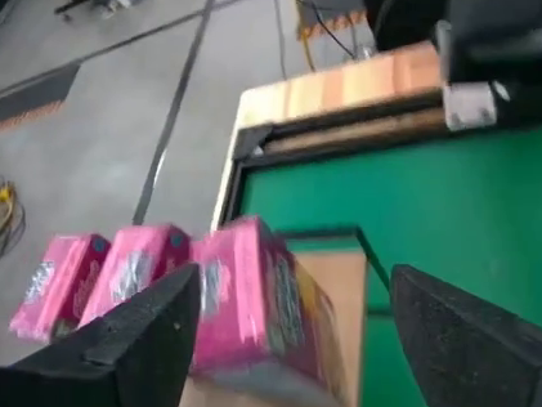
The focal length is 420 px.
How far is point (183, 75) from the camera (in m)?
2.48
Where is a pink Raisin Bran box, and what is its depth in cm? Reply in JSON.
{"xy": [46, 316], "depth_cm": 24.6}
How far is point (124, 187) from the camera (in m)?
2.18
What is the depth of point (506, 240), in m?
0.41
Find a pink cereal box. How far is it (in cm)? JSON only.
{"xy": [268, 353], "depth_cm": 18.0}
